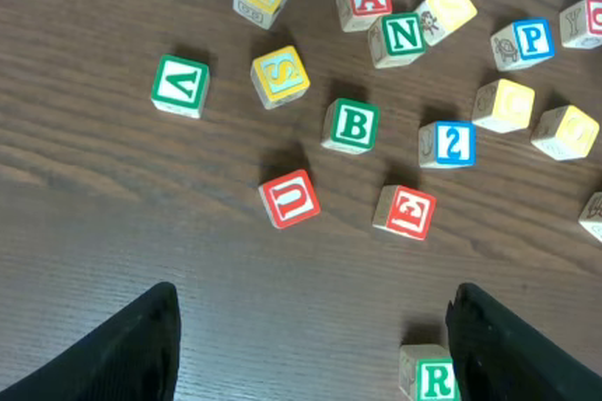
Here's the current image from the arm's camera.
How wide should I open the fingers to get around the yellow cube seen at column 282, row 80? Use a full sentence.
A gripper closing on the yellow cube seen at column 282, row 80 needs an opening of about 0.034 m.

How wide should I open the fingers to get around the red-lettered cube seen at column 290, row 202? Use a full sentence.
A gripper closing on the red-lettered cube seen at column 290, row 202 needs an opening of about 0.031 m.

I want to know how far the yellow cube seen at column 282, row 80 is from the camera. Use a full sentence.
The yellow cube seen at column 282, row 80 lies at roughly 0.298 m from the camera.

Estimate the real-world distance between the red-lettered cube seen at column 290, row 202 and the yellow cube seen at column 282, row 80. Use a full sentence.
The distance of the red-lettered cube seen at column 290, row 202 from the yellow cube seen at column 282, row 80 is about 0.079 m.

